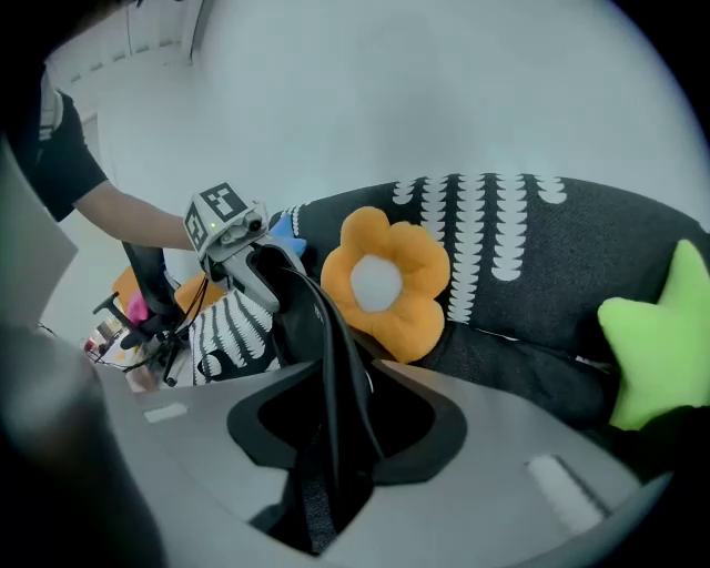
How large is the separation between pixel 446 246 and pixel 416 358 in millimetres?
198

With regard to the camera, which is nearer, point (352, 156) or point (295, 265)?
point (295, 265)

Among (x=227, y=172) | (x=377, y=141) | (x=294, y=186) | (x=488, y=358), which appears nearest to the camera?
(x=488, y=358)

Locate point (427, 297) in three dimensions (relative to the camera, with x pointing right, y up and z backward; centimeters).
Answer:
(12.3, -2.7, -26.3)

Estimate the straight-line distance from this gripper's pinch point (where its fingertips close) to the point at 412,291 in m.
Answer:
0.204

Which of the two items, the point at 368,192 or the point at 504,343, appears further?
the point at 368,192

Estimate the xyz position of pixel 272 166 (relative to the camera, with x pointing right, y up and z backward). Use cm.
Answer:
(-37.6, 53.2, -64.3)

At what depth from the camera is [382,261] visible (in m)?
0.315

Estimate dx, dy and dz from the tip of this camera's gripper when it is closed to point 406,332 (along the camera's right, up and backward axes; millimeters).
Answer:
(93, -29, -152)

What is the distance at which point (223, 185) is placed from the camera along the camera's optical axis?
17.9 centimetres

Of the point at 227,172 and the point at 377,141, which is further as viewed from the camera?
the point at 227,172

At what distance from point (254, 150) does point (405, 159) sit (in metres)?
0.845

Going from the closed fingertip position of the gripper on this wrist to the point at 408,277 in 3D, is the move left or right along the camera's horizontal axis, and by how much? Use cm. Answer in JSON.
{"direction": "right", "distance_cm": 10.2}

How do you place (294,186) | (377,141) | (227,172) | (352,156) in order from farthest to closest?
(227,172) > (294,186) > (352,156) > (377,141)

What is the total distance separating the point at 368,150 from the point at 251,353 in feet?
1.867

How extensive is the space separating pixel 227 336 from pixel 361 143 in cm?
65.4

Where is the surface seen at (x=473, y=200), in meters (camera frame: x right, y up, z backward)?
(0.191, 0.130, -0.219)

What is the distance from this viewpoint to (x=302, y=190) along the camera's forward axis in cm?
59.3

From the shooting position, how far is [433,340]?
0.245 m

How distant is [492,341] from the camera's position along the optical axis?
0.241 meters

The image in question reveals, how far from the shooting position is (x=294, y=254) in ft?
0.858

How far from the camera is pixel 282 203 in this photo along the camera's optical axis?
73.4cm

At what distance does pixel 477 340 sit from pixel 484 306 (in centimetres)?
6.2

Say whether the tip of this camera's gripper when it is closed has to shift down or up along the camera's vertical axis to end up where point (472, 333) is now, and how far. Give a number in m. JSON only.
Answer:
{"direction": "down", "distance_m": 0.044}

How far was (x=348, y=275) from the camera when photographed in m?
0.376

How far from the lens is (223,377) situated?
29.5cm

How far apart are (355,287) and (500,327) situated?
0.293 m
